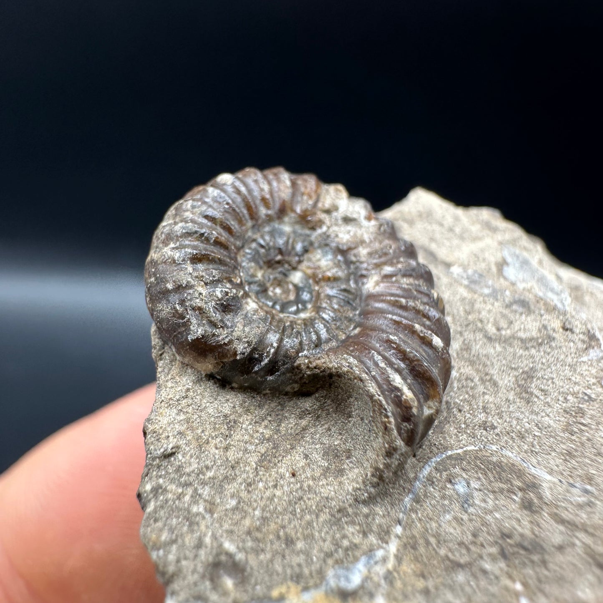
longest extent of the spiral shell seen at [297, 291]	0.024 meters
